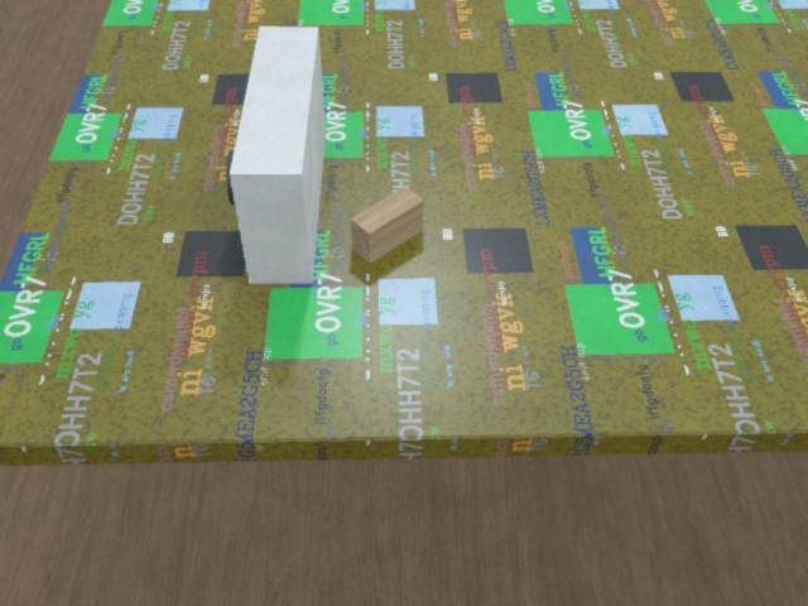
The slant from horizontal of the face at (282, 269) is 90 deg.
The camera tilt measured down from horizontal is 48 deg.
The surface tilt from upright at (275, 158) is 90 deg.
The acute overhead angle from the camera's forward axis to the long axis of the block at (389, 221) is 46 deg.
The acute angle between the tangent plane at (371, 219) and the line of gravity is 90 deg.
